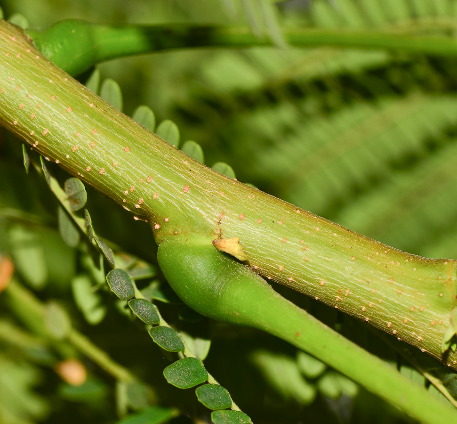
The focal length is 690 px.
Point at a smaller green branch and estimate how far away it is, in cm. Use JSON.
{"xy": [72, 337], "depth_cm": 16.0}
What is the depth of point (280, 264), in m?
0.11
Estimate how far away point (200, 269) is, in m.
0.11
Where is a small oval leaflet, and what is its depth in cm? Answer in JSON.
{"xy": [186, 373], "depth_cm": 11.0}
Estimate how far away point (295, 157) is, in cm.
20.5
